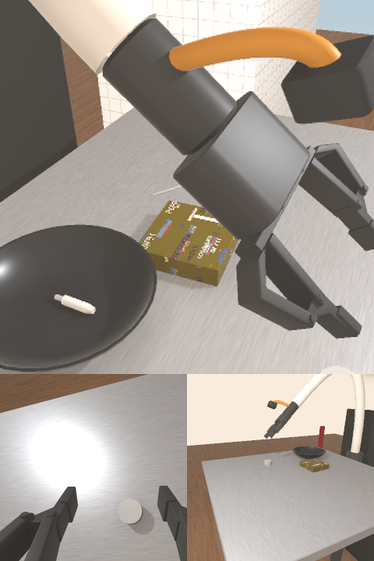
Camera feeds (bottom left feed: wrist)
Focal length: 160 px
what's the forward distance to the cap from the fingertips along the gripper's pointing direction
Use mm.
81
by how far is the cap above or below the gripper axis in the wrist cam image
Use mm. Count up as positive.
-82
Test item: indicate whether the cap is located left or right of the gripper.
right
